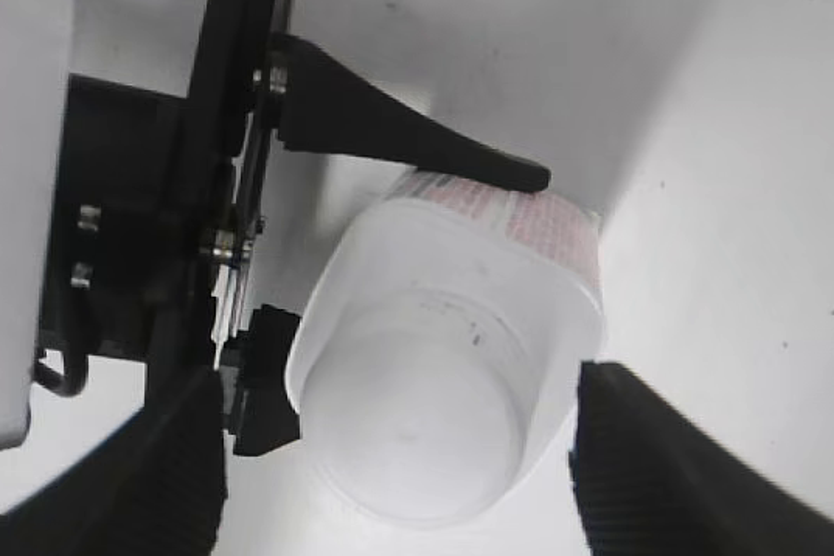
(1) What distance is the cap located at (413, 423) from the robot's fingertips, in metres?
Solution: 0.003 m from the fingertips.
